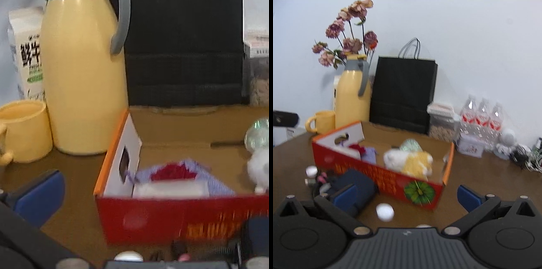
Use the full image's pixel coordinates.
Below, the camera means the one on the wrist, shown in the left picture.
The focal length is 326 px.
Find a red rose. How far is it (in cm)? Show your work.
Location: (175, 172)
Endpoints: (152, 172), (191, 170)
Apparent size = √((191 − 152)² + (172 − 170)²) = 39 px
Physical size ≈ 5.0 cm
Distance = focal length × physical size / apparent size = 326 × 5.0 / 39 = 41.8 cm
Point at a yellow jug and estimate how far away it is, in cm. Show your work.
Location: (84, 71)
Endpoints: (40, 54), (123, 56)
Apparent size = √((123 − 40)² + (56 − 54)²) = 83 px
Physical size ≈ 13.2 cm
Distance = focal length × physical size / apparent size = 326 × 13.2 / 83 = 51.8 cm
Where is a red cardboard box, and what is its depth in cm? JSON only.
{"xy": [213, 219], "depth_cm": 30.1}
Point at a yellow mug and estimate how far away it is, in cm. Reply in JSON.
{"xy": [20, 131], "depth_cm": 47.3}
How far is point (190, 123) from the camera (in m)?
0.516
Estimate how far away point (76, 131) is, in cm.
50.1
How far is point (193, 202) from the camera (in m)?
0.293
